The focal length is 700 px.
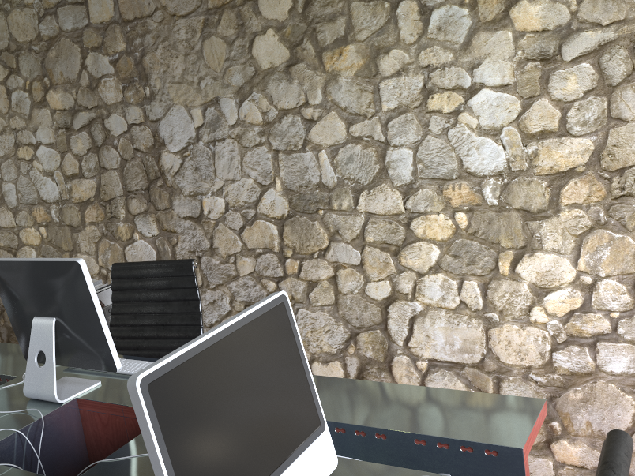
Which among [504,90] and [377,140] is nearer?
[504,90]

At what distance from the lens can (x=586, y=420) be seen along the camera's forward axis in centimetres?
274

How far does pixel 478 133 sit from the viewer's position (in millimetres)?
2664

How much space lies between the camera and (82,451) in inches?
94.8

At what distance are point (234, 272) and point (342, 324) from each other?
0.60 metres

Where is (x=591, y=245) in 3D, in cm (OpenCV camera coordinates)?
(99, 3, 256)

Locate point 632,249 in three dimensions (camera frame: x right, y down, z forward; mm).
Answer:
(1103, 40, 2501)

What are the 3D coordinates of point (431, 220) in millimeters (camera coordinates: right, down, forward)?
(458, -71, 2833)

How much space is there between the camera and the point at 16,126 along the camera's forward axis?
393cm

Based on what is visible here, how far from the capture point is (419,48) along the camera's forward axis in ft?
8.81

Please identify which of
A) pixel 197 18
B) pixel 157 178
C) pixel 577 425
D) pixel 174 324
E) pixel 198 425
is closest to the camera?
pixel 198 425

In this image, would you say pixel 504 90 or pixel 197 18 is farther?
pixel 197 18

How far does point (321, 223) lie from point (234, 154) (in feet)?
1.76

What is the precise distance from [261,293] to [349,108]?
101cm

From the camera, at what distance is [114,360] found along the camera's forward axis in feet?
7.69

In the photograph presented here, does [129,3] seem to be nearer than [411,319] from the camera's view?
No

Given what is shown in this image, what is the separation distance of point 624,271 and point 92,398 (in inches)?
74.9

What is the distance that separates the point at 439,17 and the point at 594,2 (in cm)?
54

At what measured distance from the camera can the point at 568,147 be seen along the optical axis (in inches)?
99.1

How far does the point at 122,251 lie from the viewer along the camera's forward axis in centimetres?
375

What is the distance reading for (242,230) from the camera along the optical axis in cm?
332

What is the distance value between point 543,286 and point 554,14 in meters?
1.00

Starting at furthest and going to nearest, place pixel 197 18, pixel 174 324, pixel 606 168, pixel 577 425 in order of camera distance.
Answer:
pixel 197 18 → pixel 174 324 → pixel 577 425 → pixel 606 168
